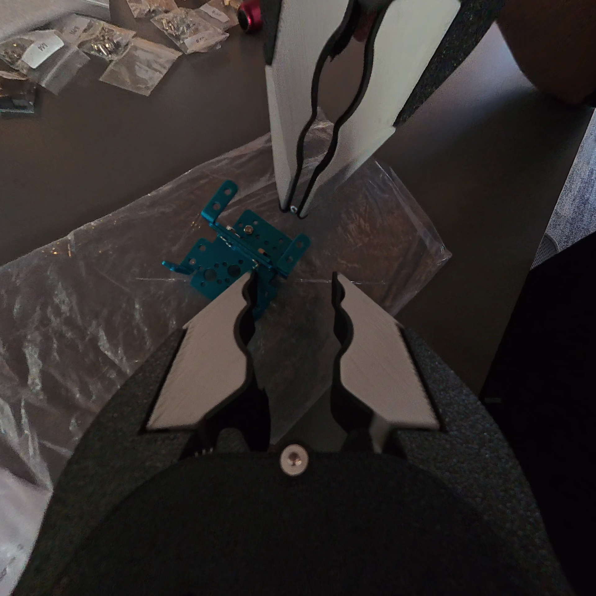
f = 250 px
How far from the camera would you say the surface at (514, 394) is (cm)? Approximately 16.3 cm
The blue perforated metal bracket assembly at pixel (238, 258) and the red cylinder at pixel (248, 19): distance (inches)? Approximately 9.3 in
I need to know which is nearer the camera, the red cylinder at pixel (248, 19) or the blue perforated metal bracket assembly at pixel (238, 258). The blue perforated metal bracket assembly
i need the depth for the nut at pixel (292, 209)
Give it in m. Approximately 0.158 m
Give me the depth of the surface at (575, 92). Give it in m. Approximately 0.256 m
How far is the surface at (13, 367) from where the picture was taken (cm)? Approximately 12.9 cm
